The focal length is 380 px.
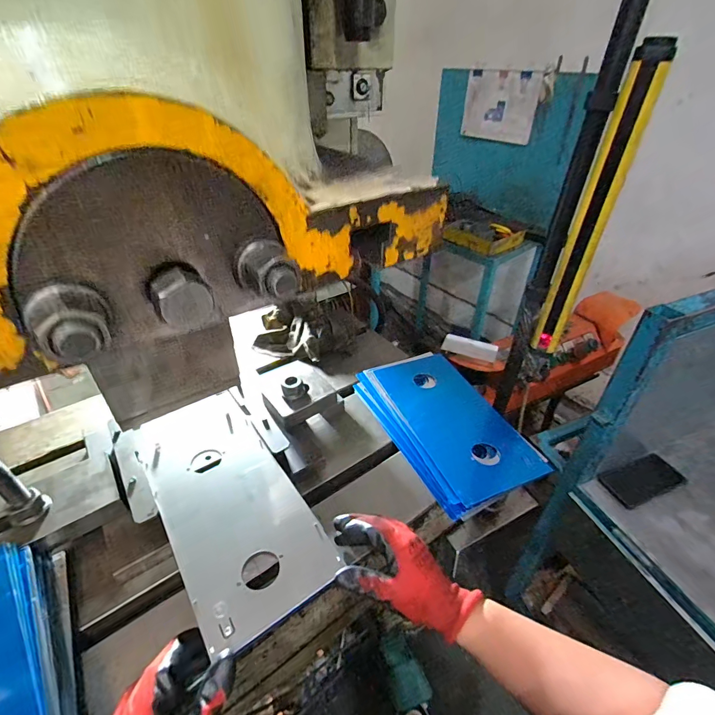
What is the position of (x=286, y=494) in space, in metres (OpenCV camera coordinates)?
(-0.088, 0.170, 0.478)

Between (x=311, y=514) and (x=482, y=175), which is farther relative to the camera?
(x=482, y=175)

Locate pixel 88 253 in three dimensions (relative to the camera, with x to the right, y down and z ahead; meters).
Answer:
(-0.141, -0.055, 0.202)

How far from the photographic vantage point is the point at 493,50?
1.344 meters

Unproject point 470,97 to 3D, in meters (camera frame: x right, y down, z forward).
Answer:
(0.434, -1.001, 1.477)

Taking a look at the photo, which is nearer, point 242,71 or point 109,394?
point 242,71

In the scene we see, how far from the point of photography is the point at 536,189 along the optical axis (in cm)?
141.7

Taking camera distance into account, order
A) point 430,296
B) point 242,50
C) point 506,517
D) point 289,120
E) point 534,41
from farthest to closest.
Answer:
1. point 430,296
2. point 506,517
3. point 534,41
4. point 289,120
5. point 242,50

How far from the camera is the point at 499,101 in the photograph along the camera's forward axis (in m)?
1.392

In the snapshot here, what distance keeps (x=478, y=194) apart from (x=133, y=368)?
1.593m

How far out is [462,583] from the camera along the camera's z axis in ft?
4.379

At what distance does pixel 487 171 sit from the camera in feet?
5.101

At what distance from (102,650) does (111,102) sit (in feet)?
1.639

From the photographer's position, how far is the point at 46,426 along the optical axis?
632 mm

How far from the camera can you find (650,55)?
0.370 meters

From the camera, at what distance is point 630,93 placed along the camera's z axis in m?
0.385

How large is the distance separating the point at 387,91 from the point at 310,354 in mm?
1690

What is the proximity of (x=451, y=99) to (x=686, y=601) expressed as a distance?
5.591 ft

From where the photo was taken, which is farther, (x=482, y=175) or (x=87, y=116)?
(x=482, y=175)

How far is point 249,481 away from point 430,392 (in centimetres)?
33.4

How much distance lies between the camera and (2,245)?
0.179m

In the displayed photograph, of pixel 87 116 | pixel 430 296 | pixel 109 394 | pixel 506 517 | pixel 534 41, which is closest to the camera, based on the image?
pixel 87 116

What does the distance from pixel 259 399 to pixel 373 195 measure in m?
0.414
